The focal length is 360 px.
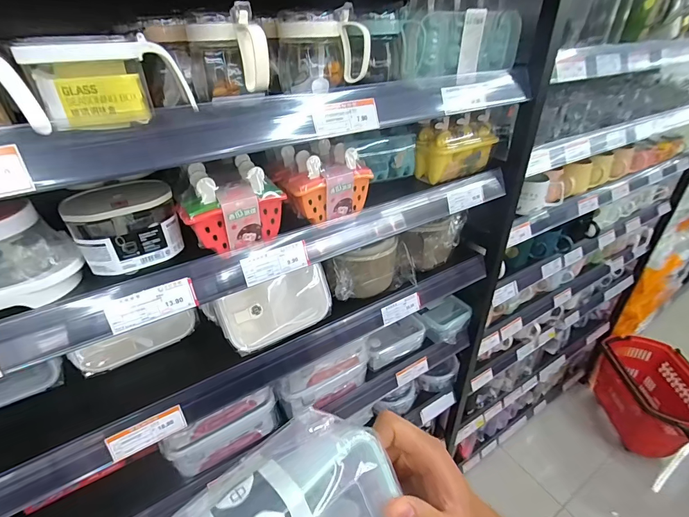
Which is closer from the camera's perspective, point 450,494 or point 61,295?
point 450,494

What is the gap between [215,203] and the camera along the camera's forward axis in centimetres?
43.9

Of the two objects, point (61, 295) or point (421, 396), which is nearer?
point (61, 295)

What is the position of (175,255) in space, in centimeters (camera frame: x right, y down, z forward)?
(-22.5, -0.4, 47.6)

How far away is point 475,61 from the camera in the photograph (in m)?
0.581

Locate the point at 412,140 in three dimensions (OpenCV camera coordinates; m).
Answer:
(0.126, -0.218, 0.660)

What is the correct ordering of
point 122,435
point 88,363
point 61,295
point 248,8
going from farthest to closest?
point 88,363 → point 122,435 → point 61,295 → point 248,8

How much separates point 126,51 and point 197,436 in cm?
56.7

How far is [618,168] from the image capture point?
1041 mm

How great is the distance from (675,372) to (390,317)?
1.764 meters

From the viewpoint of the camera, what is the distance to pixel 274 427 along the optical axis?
0.723 m

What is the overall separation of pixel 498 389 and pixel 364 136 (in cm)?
116.2

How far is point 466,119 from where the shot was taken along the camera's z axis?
66.0 cm

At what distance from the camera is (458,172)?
68.6cm

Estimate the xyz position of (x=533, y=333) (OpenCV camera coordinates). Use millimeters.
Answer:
(646, 258, 1223)

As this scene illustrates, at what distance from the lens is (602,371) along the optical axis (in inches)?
66.38

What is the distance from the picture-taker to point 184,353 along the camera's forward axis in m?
0.651

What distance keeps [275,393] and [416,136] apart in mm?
562

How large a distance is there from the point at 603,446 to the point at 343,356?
1.804 meters

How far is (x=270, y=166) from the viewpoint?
570 mm

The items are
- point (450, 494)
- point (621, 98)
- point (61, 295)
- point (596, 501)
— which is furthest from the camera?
point (596, 501)

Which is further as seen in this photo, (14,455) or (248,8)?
(14,455)

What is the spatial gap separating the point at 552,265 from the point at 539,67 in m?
0.623
